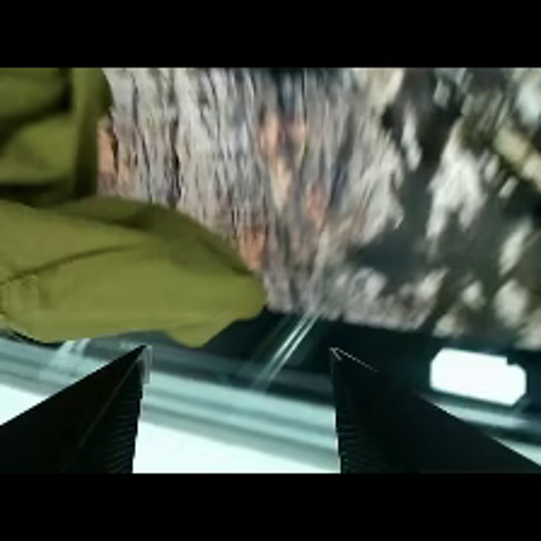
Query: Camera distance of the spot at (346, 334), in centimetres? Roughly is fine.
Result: 32 centimetres, roughly.
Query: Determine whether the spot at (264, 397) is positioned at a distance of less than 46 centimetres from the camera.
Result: Yes.
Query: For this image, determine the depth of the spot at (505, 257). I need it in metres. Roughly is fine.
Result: 0.26 metres.
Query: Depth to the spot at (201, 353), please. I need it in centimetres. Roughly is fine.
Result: Around 38 centimetres.
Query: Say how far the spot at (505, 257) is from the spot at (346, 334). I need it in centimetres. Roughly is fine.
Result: approx 9 centimetres
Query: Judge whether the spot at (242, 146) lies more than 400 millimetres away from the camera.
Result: No.
